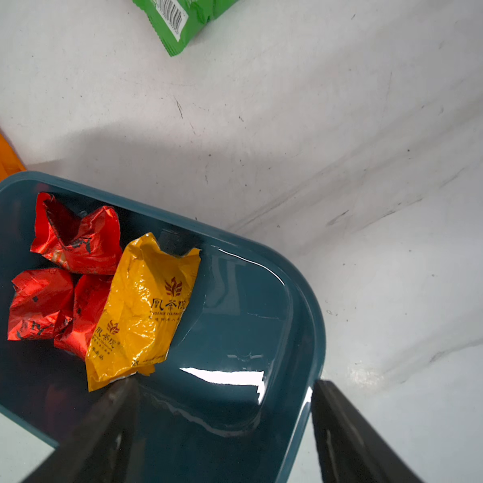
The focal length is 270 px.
Input: As pictured, are the gripper fingers to the left or the right of the smoother yellow sachet at column 155, row 277?
Output: Right
Input: Is the red tea bag at column 93, row 285 positioned to the right of the end effector? Return a boolean.
Output: False
Input: Along the camera's axes, how far is it from the smoother yellow sachet at column 155, row 277 to the red sachet at column 77, row 242 in each of left/right, up/down and forward/back? Answer in mm.
Output: 60 millimetres left, 21 millimetres up and 19 millimetres forward
